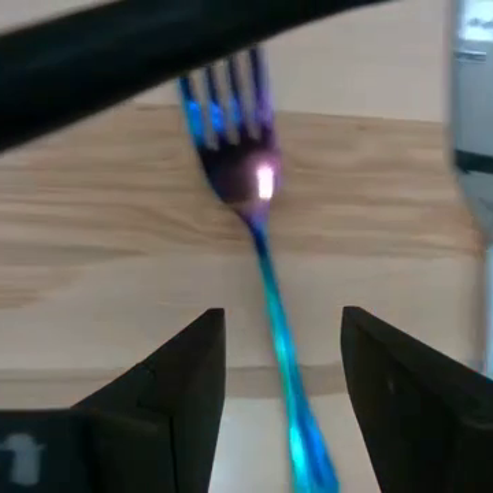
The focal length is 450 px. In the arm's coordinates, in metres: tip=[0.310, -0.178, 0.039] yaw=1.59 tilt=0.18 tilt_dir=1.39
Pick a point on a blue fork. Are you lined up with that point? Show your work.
Blue fork: at (266, 260)
Where the gripper would land: (253, 253)
Error right in the image ≈ 0.004 m
Error up in the image ≈ -0.003 m
Image right, in the arm's axes = (cos(yaw), sin(yaw)) = (cos(1.59), sin(1.59)) = (-0.019, 1.000)
Image up, in the arm's axes = (-sin(yaw), cos(yaw)) = (-1.000, -0.019)
Move = error right × image right + error up × image up = 0.004 × (-0.019, 1.000) + (-0.003) × (-1.000, -0.019) = (0.003, 0.004) m
Goal = tip + move = (0.310, -0.178) + (0.003, 0.004) = (0.313, -0.174) m
Distance to move = √(0.003² + 0.004²) = 0.005 m
Lined up (within 0.02 m)? 0.005 < 0.02, so yes
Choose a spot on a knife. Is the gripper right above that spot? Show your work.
Knife: at (482, 165)
Where the gripper would land: (253, 253)
Error right in the image ≈ 0.083 m
Error up in the image ≈ 0.027 m
Image right, in the arm's axes = (cos(yaw), sin(yaw)) = (cos(1.59), sin(1.59)) = (-0.019, 1.000)
Image up, in the arm's axes = (-sin(yaw), cos(yaw)) = (-1.000, -0.019)
Move = error right × image right + error up × image up = 0.083 × (-0.019, 1.000) + 0.027 × (-1.000, -0.019) = (-0.029, 0.082) m
Goal = tip + move = (0.310, -0.178) + (-0.029, 0.082) = (0.281, -0.096) m
Distance to move = √((-0.029)² + 0.082²) = 0.087 m
Lined up (within 0.02 m)? 0.087 ≥ 0.02, so no
